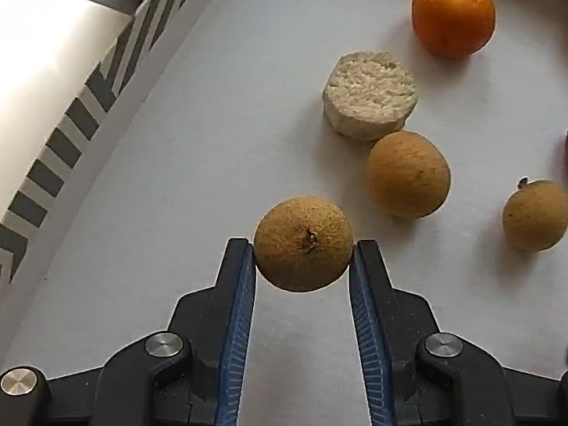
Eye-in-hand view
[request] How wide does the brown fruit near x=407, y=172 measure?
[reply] Approximately 0.028 m.
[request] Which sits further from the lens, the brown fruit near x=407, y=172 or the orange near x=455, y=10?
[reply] The orange.
